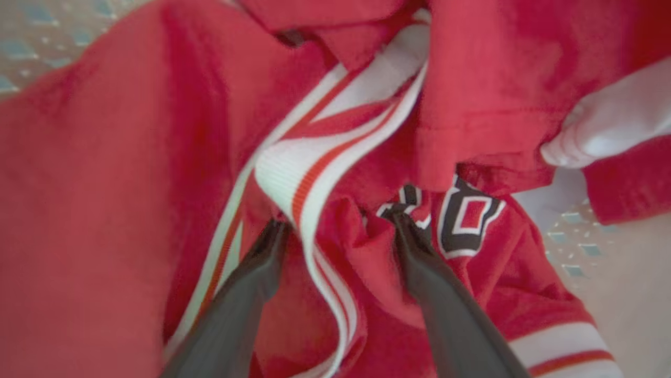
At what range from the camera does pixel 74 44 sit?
9.5cm

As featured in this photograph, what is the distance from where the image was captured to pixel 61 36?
3.51 inches

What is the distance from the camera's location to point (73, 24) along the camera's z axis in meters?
0.090
